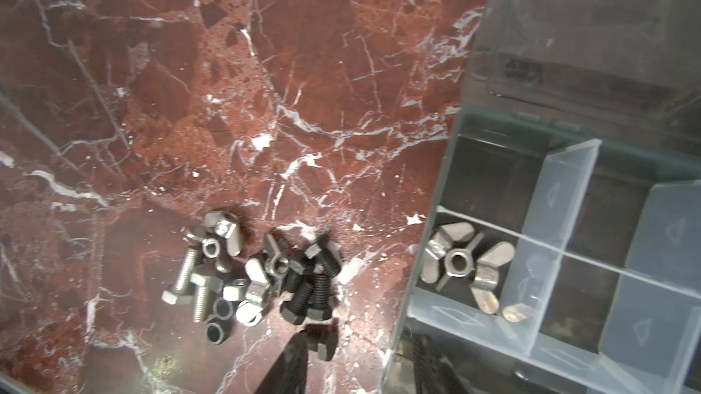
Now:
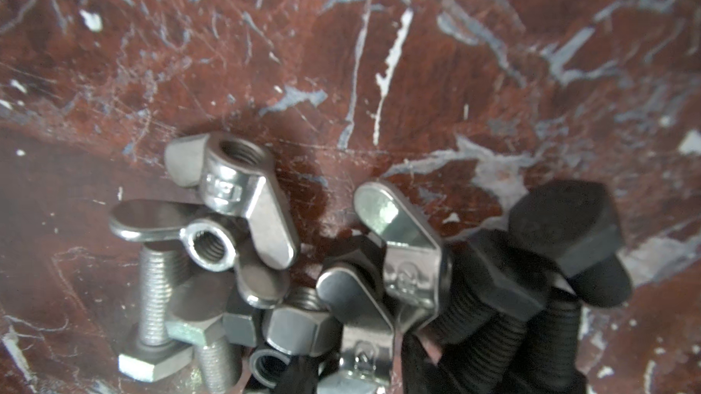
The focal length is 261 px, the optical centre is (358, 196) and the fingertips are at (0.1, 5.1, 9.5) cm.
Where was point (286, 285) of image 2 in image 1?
[234, 263]
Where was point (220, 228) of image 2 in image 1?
[217, 242]
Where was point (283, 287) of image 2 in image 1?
[233, 264]
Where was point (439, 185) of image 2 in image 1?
[291, 234]
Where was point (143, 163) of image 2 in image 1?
[196, 218]
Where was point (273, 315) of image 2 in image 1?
[227, 283]
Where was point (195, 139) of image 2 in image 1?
[217, 212]
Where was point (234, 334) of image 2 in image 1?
[213, 282]
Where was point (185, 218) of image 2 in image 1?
[207, 237]
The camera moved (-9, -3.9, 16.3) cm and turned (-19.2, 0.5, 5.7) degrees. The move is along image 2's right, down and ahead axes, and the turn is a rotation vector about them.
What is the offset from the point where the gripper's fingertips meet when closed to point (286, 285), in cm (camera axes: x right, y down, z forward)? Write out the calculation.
In image 1: (234, 263)
Lens distortion: small
Corrected for the turn = (234, 263) rotated by (19.2, -0.5, -5.7) degrees = (238, 186)
Parallax in y = 186 - 285 = -99 px
Pixels from centre = 186 - 196 = -10 px
Depth = (focal length · move down - pixels from centre · move ahead) / parallax = (261 · (-3.9) - (-10) · 16.3) / (-99) = (-1017.9 - (-163)) / (-99) = -854.9 / (-99) = 8.6 cm
Right of the camera ≈ -2.4 cm
Down from the camera ≈ 2.7 cm
Offset = (right, down, depth) - fingertips = (-2.4, 2.7, 8.6) - (0.1, 5.1, 9.5) = (-2.5, -2.4, -0.9) cm
Would closing now pinch that exact spot? no
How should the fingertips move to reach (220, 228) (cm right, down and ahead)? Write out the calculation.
In image 1: (217, 242)
Lens distortion: small, but non-square pixels can throw off triangulation
Depth by eye ≈ 7.9 cm
Right of the camera = (x - centre x) · depth / focal length = (220 - 358) · 7.9 / 261 = -4.2 cm
Down from the camera = (y - centre y) · depth / focal length = (228 - 196) · 7.9 / 261 = 1.0 cm
Offset = (right, down, depth) - fingertips = (-4.2, 1.0, 7.9) - (0.1, 5.1, 9.5) = (-4.3, -4.1, -1.6) cm
Would closing now pinch that exact spot? no
